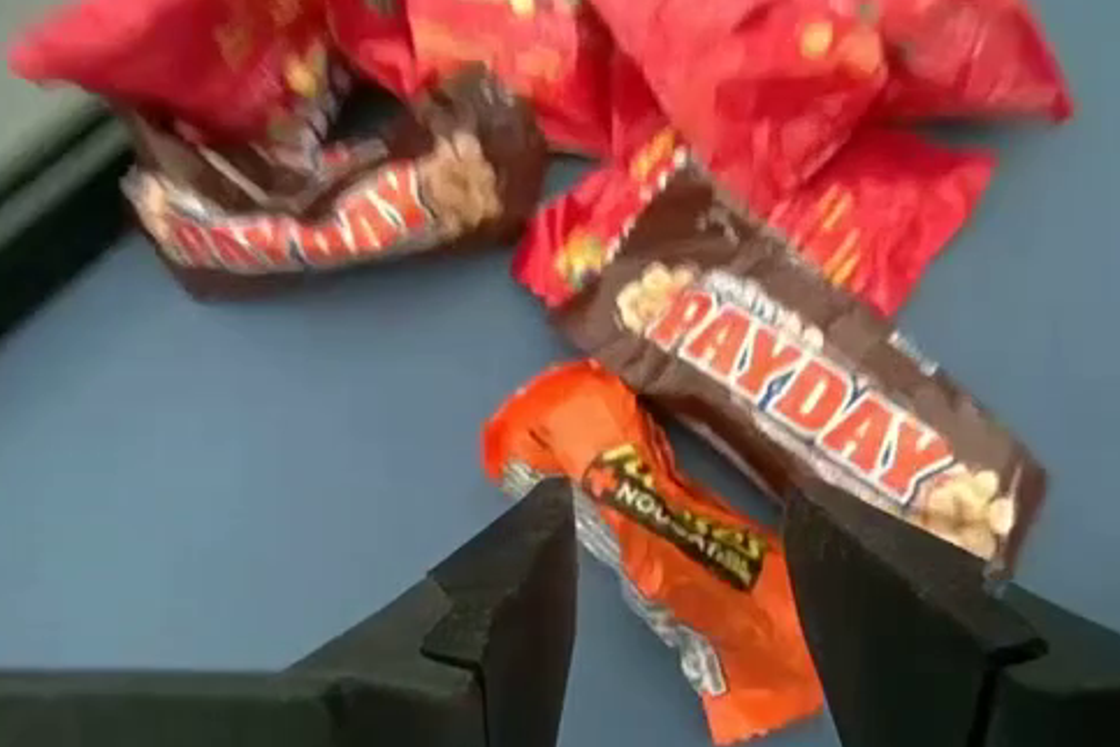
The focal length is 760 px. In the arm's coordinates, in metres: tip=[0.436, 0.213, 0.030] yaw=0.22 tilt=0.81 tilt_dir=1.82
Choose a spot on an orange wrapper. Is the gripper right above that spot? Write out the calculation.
Orange wrapper: at (657, 546)
Going straight down, the gripper lands at: (672, 543)
Gap right in the picture ~ -0.002 m
Gap up in the picture ~ -0.001 m
Picture right, in the arm's axes = (cos(yaw), sin(yaw)) = (cos(0.22), sin(0.22)) = (0.976, 0.218)
Picture up, in the arm's axes = (-sin(yaw), cos(yaw)) = (-0.218, 0.976)
Move = gap right * picture right + gap up * picture up = -0.002 * (0.976, 0.218) + (-0.001) * (-0.218, 0.976) = (-0.002, -0.001) m
Goal = tip + move = (0.436, 0.213) + (-0.002, -0.001) = (0.434, 0.212) m
Length of the move = sqrt((-0.002)**2 + (-0.001)**2) = 0.002 m
Lined up (within 0.02 m)? 0.002 < 0.02, so yes
